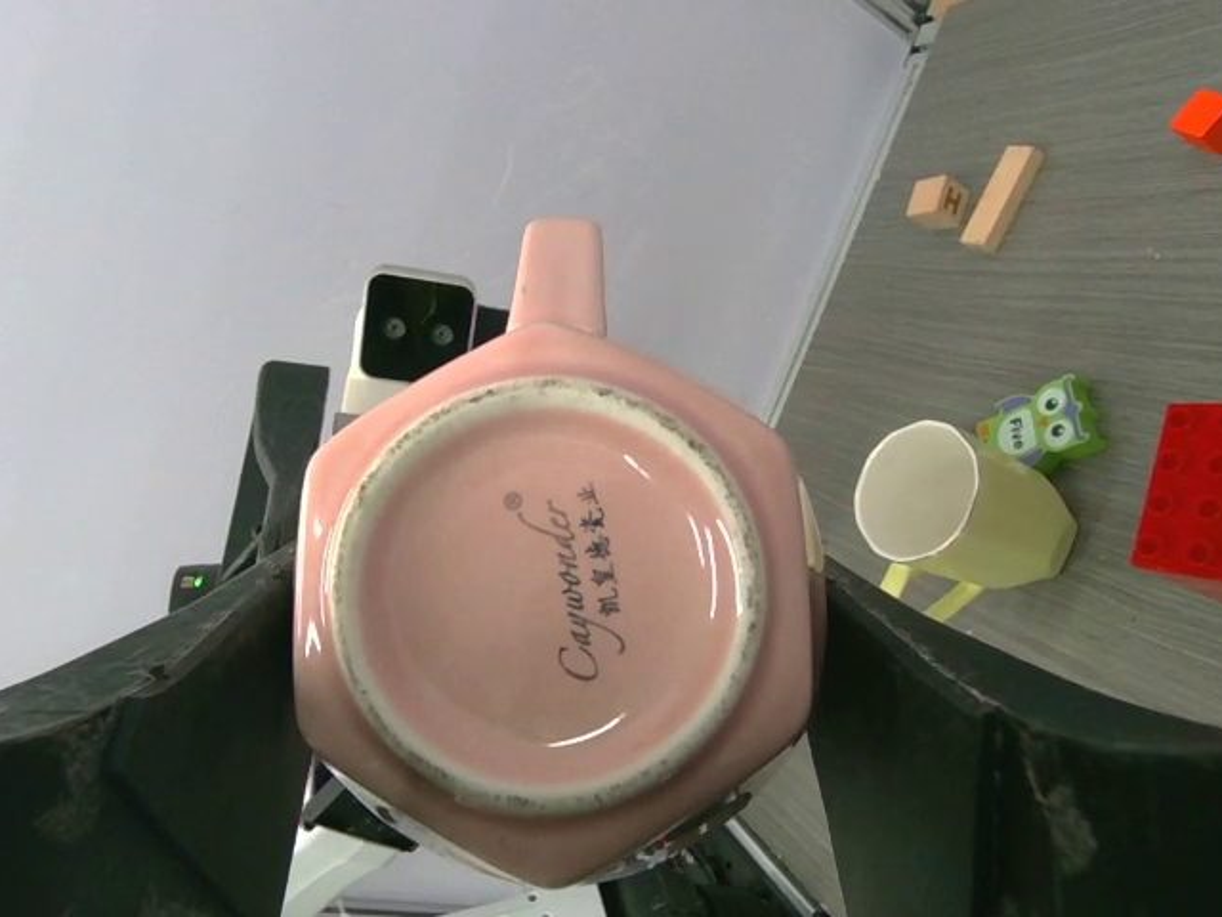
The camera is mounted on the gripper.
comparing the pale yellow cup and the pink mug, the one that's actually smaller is the pink mug.
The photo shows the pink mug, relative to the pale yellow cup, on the left.
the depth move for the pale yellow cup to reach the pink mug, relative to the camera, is closer
